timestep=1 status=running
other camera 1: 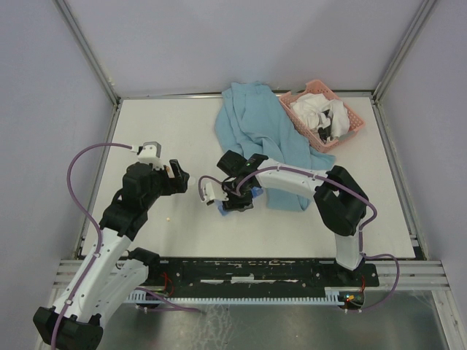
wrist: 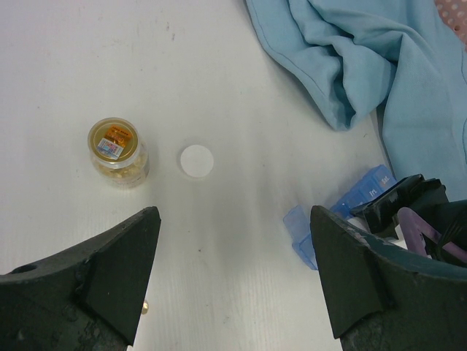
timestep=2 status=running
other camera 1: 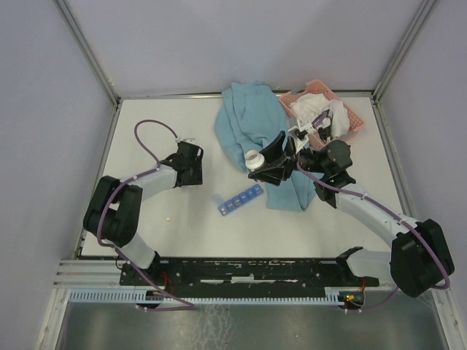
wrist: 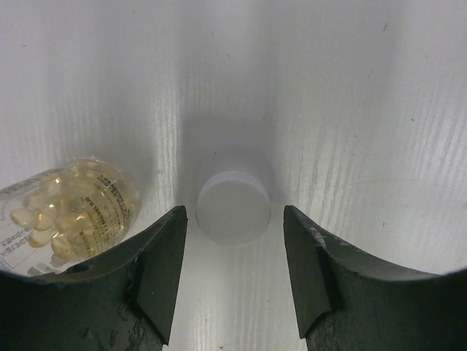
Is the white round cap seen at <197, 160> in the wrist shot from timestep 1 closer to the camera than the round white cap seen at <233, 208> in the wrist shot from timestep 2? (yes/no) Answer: no
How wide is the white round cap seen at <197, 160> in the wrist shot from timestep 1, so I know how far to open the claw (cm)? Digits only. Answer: 3.9
